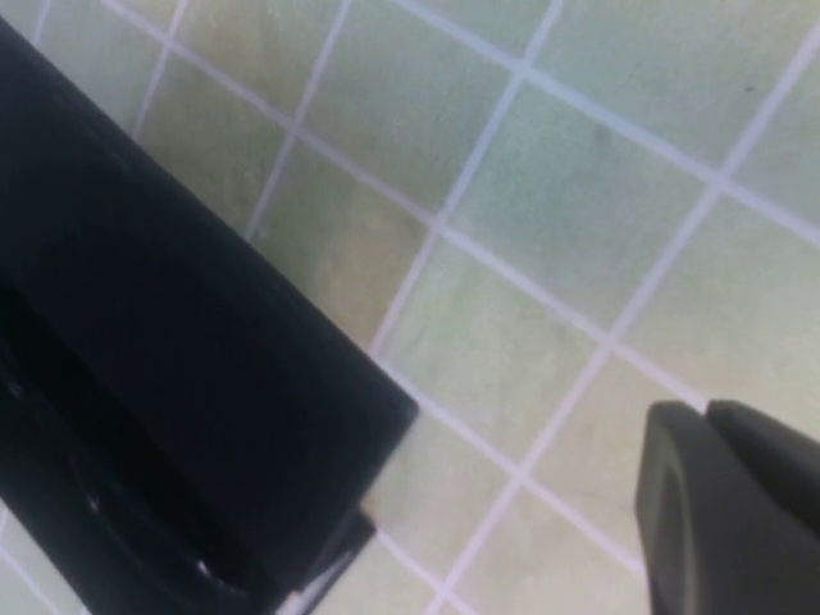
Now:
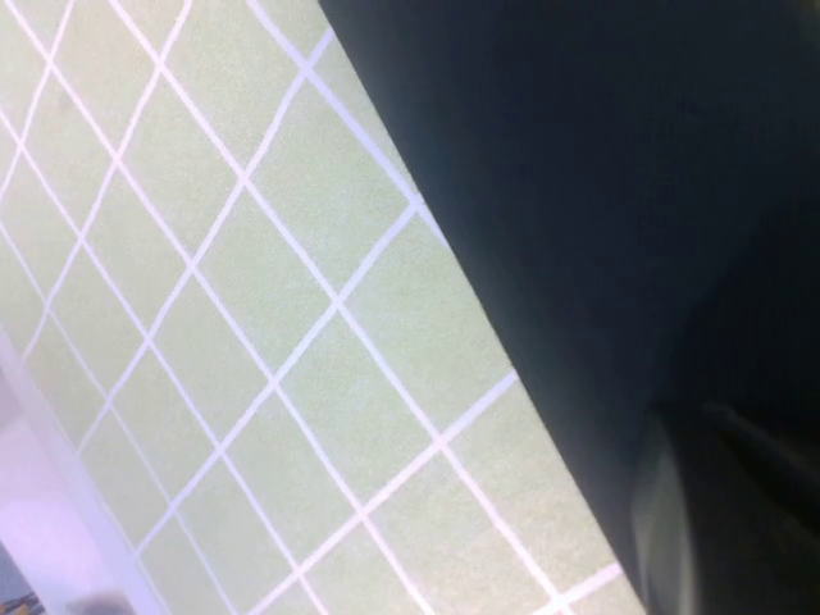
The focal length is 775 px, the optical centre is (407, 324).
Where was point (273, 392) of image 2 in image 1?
out of view
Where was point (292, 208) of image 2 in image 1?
out of view
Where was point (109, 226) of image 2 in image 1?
out of view
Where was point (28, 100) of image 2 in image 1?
out of view
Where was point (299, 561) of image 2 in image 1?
out of view
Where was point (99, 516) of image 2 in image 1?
out of view
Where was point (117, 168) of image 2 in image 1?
out of view
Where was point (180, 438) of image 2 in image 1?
out of view
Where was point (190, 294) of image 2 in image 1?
out of view
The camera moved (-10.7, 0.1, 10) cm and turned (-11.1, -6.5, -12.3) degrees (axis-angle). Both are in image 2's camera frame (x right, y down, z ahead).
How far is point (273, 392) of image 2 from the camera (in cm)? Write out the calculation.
Match in image 1: out of view, so can't triangulate
Estimated depth ≈ 23.6 cm
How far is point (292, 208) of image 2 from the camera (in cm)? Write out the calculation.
Match in image 1: out of view, so can't triangulate
Estimated depth ≈ 21.5 cm
